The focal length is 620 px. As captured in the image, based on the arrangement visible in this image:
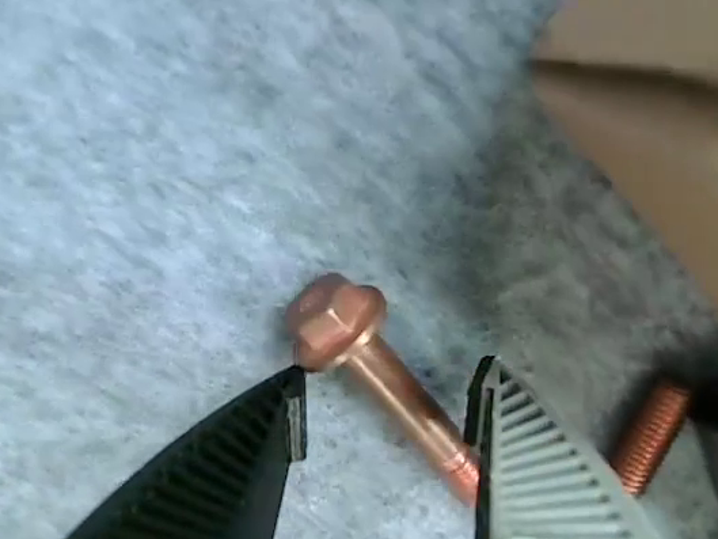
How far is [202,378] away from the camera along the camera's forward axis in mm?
121

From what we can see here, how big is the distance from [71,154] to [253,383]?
2.13 inches

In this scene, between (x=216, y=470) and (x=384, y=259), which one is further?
(x=384, y=259)

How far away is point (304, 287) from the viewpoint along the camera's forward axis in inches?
4.52

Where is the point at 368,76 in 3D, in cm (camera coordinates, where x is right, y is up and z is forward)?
(0.2, 3.2, 10.2)

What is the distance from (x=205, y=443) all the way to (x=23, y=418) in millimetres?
49

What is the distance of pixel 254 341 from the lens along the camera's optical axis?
0.388ft

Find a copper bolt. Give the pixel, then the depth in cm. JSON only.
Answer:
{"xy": [367, 359], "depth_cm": 11.4}

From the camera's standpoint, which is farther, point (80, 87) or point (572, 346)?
point (572, 346)

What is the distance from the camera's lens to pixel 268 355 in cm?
12.0

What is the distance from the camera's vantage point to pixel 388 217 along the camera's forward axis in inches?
4.38

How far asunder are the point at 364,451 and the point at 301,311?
0.122 feet

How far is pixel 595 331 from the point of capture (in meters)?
0.123

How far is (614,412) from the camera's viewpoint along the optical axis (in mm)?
130

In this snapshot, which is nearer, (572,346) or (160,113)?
(160,113)

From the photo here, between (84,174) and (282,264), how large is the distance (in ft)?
0.123

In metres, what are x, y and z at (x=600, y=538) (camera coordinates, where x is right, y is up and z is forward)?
(0.031, -0.034, 0.080)

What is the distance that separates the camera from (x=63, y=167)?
104 mm
